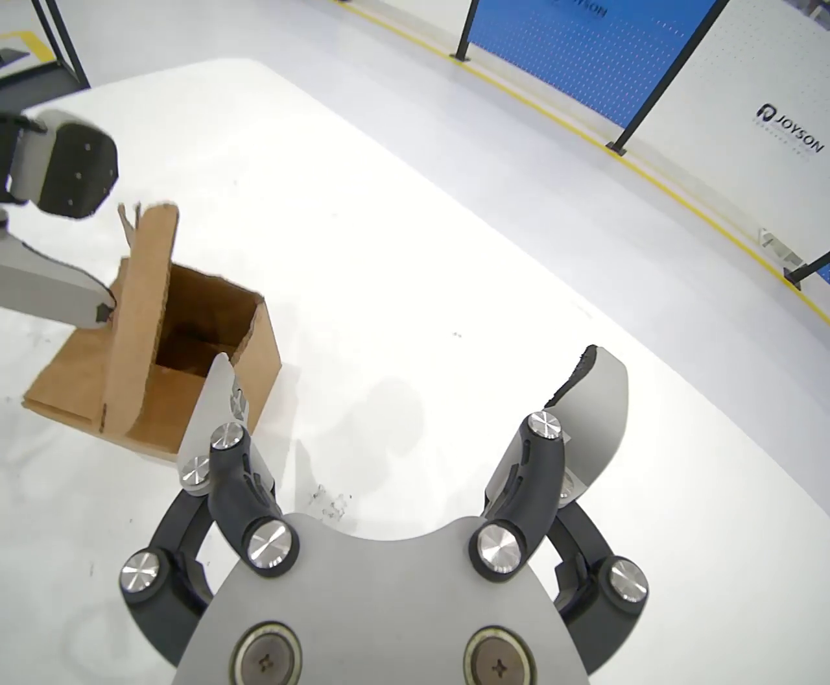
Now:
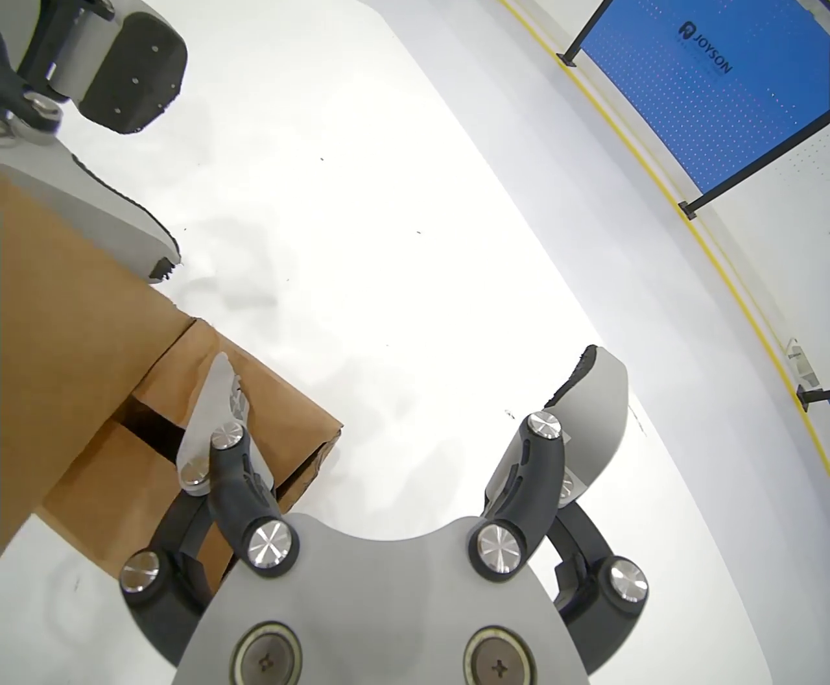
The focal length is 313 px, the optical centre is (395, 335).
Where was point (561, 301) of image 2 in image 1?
[481, 235]
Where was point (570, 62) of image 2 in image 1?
[464, 57]
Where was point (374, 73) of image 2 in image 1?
[264, 107]
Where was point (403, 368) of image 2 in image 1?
[345, 323]
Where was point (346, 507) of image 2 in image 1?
[322, 446]
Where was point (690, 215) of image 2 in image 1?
[620, 152]
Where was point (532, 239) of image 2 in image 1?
[440, 194]
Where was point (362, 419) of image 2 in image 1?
[318, 372]
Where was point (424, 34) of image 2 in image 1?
[325, 77]
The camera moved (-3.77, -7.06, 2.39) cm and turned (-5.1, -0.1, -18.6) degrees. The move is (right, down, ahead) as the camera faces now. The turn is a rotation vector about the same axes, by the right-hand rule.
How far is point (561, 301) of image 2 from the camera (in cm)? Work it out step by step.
In image 1: (481, 235)
Lens distortion: small
Corrected for the turn = (481, 235) rotated by (5.1, 0.1, 18.6) degrees = (517, 238)
Shift in y = 238 − 301 = -63 px
Pixels from centre = 238 − 335 = -97 px
Depth = (focal length × move down − pixels from centre × move ahead) ÷ shift = (313 × (-7.06) − (-97) × 2.39) ÷ (-63) = (-2209.78 − (-231.83)) ÷ (-63) = -1977.95 ÷ (-63) = 31.4 cm
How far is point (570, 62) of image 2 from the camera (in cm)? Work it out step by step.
In image 1: (464, 57)
Lens distortion: too large to triangulate
Estimated depth ≈ 199.7 cm
